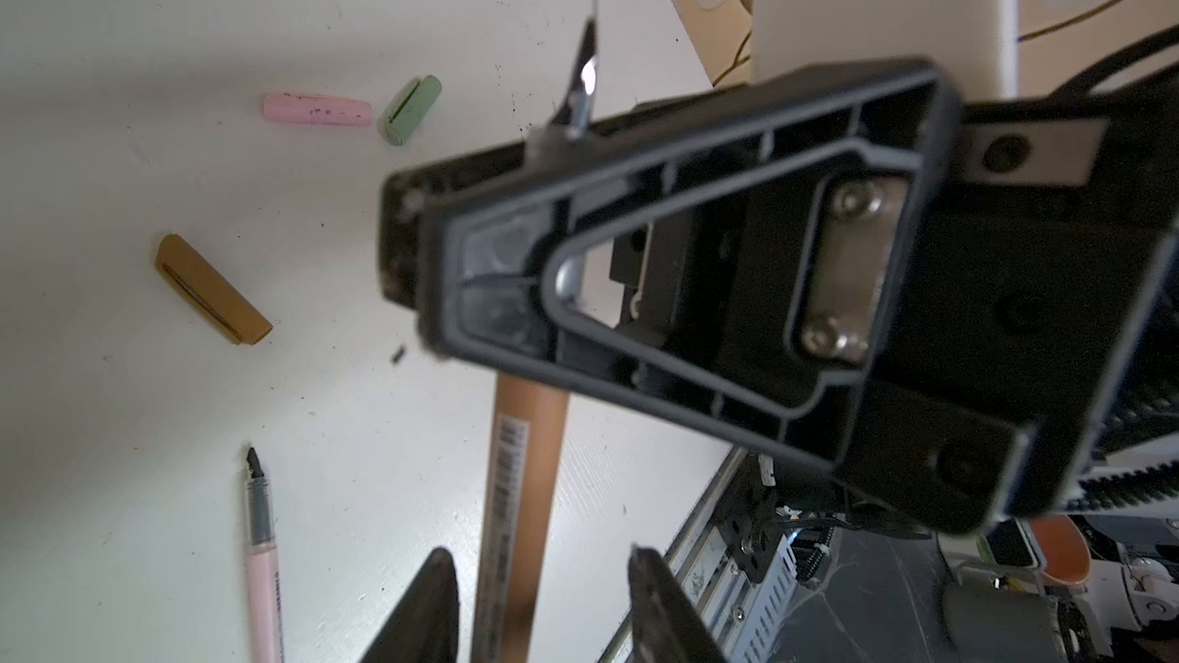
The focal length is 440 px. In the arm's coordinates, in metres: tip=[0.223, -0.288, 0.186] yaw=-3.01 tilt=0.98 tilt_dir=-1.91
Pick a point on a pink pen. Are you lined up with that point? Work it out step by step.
Pink pen: pixel (265, 573)
Spot straight below the gripper: (350, 536)
Offset right in the picture ≈ -0.036 m
Offset up in the picture ≈ -0.012 m
Picture right, in the arm's axes = (cos(yaw), sin(yaw)) = (cos(-3.01), sin(-3.01)) = (-0.991, -0.131)
Picture up, in the arm's axes = (-sin(yaw), cos(yaw)) = (0.131, -0.991)
Move = offset right × picture right + offset up × picture up = -0.036 × (-0.991, -0.131) + (-0.012) × (0.131, -0.991) = (0.034, 0.017) m
Target = tip + move = (0.223, -0.288) + (0.034, 0.017) = (0.257, -0.271) m
Length of the move = √(0.034² + 0.017²) = 0.038 m
Lined up (within 0.02 m)? 0.038 ≥ 0.02, so no
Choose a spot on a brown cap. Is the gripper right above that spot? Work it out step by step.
Brown cap: pixel (212, 289)
Spot straight below the gripper: (350, 536)
Offset right in the picture ≈ -0.081 m
Offset up in the picture ≈ 0.105 m
Picture right, in the arm's axes = (cos(yaw), sin(yaw)) = (cos(-3.01), sin(-3.01)) = (-0.991, -0.131)
Picture up, in the arm's axes = (-sin(yaw), cos(yaw)) = (0.131, -0.991)
Move = offset right × picture right + offset up × picture up = -0.081 × (-0.991, -0.131) + 0.105 × (0.131, -0.991) = (0.094, -0.093) m
Target = tip + move = (0.223, -0.288) + (0.094, -0.093) = (0.317, -0.381) m
Length of the move = √(0.094² + (-0.093)²) = 0.132 m
Lined up (within 0.02 m)? 0.132 ≥ 0.02, so no
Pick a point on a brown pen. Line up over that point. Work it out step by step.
Brown pen: pixel (521, 475)
Spot straight below the gripper: (350, 536)
Offset right in the picture ≈ -0.020 m (as if seen from straight overhead; perspective puts the point's pixel right of the landing spot)
Offset up in the picture ≈ 0.018 m
Picture right, in the arm's axes = (cos(yaw), sin(yaw)) = (cos(-3.01), sin(-3.01)) = (-0.991, -0.131)
Picture up, in the arm's axes = (-sin(yaw), cos(yaw)) = (0.131, -0.991)
Move = offset right × picture right + offset up × picture up = -0.020 × (-0.991, -0.131) + 0.018 × (0.131, -0.991) = (0.022, -0.015) m
Target = tip + move = (0.223, -0.288) + (0.022, -0.015) = (0.245, -0.303) m
Length of the move = √(0.022² + (-0.015)²) = 0.027 m
Lined up already (within 0.02 m)? 0.027 ≥ 0.02, so no
